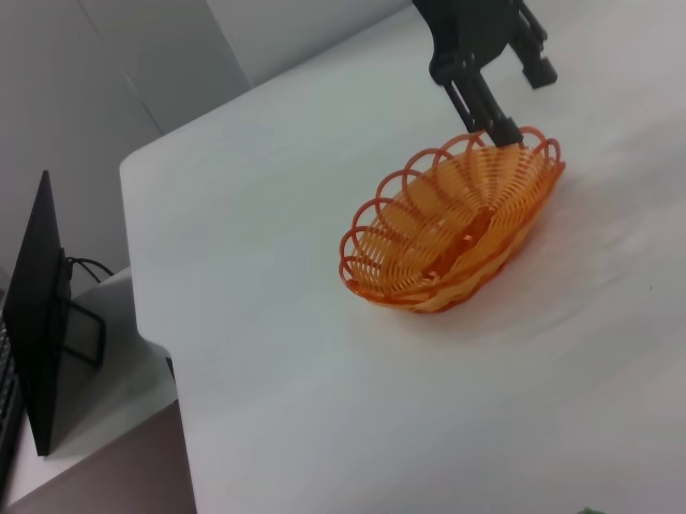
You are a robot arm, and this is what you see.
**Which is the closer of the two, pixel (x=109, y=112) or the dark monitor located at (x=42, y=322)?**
The dark monitor located at (x=42, y=322).

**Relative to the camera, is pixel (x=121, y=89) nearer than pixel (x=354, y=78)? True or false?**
False.

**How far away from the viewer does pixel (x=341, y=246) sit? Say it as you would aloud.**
Fifty-two centimetres.

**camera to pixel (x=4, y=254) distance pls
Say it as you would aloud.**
One hundred forty-nine centimetres.

